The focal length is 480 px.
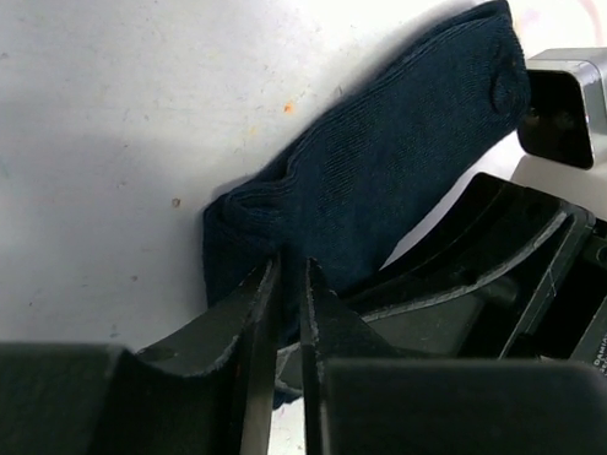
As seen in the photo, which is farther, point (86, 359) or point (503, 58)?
point (503, 58)

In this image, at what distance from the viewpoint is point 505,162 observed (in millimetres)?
274

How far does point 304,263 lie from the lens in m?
0.15

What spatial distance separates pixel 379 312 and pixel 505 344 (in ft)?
0.15

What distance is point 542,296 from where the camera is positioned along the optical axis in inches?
6.65

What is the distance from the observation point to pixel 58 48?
3.69 inches

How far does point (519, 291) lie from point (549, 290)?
0.41 inches

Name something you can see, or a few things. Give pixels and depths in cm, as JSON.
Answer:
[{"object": "dark navy ribbed-knit ankle sock", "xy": [396, 157], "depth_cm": 17.4}]

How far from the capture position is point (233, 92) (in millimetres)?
127

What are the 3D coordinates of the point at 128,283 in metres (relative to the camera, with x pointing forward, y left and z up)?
(0.128, 0.047, -0.015)

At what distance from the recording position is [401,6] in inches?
6.22

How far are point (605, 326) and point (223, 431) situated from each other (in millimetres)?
150

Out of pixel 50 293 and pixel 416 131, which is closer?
pixel 50 293

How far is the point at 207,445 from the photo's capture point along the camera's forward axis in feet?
0.20

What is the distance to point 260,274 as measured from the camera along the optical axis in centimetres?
12.7

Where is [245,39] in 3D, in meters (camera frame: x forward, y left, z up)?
(0.122, 0.015, 0.049)

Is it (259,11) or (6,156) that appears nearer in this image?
(6,156)
